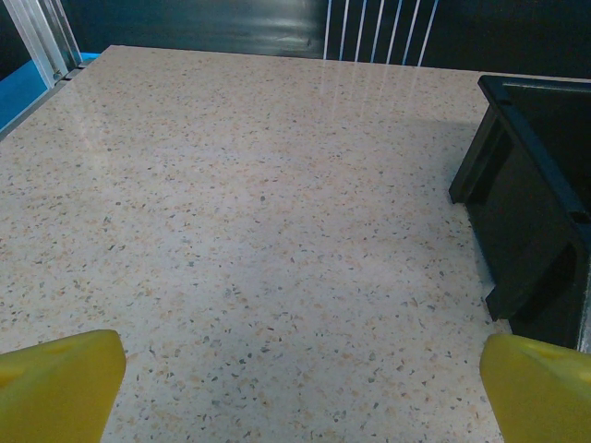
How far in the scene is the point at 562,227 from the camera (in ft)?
0.48

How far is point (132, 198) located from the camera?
249 mm

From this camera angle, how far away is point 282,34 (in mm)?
409

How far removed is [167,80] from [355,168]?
0.23m

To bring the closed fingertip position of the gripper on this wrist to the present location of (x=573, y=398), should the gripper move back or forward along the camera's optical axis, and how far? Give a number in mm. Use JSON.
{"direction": "back", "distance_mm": 30}

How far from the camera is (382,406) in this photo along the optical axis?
16.3 centimetres

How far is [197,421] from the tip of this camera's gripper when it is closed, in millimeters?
93

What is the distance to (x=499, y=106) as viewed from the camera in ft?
0.66

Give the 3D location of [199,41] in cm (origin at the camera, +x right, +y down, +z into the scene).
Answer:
(-11.4, -21.2, 42.3)

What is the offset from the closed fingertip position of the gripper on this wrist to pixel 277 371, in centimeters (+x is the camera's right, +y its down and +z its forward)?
(-1.0, 3.8, 7.9)

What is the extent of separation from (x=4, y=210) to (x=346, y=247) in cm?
22.8

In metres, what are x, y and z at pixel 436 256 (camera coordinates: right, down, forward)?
(0.088, 0.022, 0.224)

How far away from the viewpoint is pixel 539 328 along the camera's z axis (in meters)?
0.17

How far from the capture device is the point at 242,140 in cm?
30.2

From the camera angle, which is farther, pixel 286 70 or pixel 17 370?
pixel 286 70

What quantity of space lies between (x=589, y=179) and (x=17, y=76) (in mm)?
548

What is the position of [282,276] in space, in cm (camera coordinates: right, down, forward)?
(-0.8, 3.2, 21.0)

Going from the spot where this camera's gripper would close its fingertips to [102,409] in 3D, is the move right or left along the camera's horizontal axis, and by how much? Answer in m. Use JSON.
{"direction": "left", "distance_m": 0.048}

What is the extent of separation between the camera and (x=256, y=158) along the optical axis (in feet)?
0.94

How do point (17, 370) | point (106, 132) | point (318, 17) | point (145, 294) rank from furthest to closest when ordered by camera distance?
point (318, 17)
point (106, 132)
point (145, 294)
point (17, 370)

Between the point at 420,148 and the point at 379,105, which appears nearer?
the point at 420,148

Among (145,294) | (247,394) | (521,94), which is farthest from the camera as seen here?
(521,94)

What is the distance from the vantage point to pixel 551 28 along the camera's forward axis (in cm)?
38.0

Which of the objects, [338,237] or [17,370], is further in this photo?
[338,237]

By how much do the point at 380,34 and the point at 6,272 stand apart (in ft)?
1.32

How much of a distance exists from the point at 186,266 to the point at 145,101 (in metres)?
0.21
